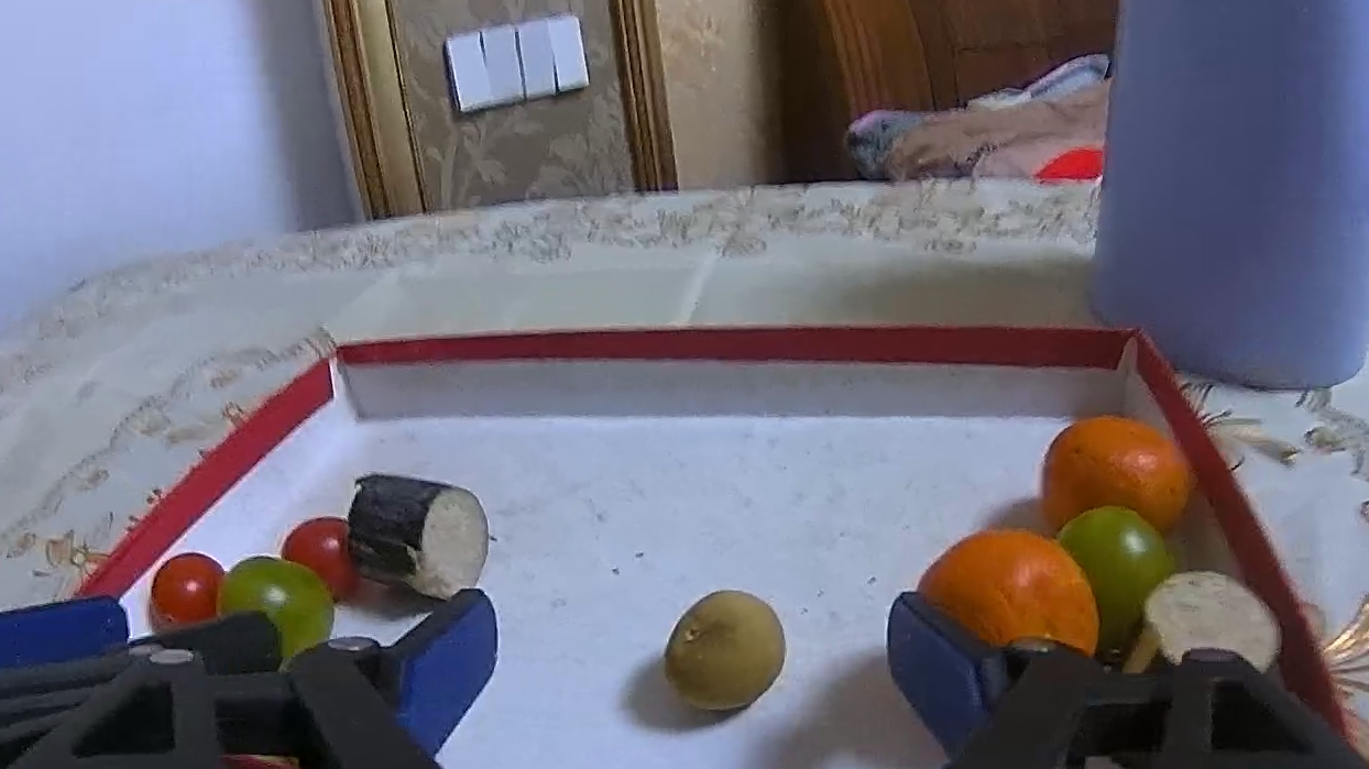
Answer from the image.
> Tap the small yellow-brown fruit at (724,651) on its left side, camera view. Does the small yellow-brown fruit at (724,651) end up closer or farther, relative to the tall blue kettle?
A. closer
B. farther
A
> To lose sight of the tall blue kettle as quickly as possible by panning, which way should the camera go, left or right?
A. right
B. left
B
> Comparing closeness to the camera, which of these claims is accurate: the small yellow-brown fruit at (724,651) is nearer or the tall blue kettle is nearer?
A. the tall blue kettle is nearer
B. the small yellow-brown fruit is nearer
B
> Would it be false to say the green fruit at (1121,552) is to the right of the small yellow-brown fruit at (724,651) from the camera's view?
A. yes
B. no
B
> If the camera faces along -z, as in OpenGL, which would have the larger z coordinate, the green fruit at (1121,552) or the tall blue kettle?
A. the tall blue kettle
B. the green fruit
B
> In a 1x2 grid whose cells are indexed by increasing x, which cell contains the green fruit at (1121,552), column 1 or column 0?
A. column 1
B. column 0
A
